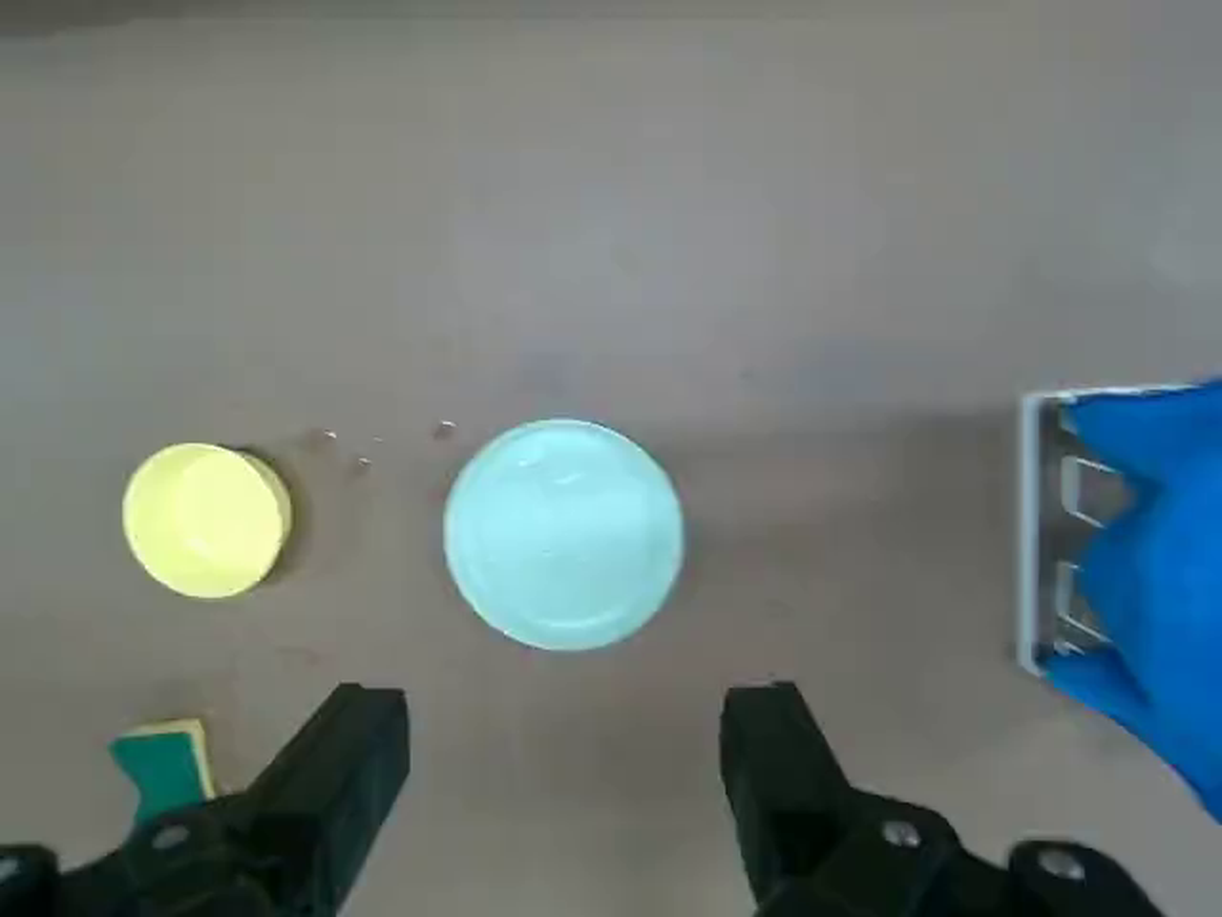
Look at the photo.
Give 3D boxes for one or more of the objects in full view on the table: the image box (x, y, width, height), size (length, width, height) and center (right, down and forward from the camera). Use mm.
1. yellow cup: [122, 443, 170, 155], [119, 112, 43], [-306, 49, 575] mm

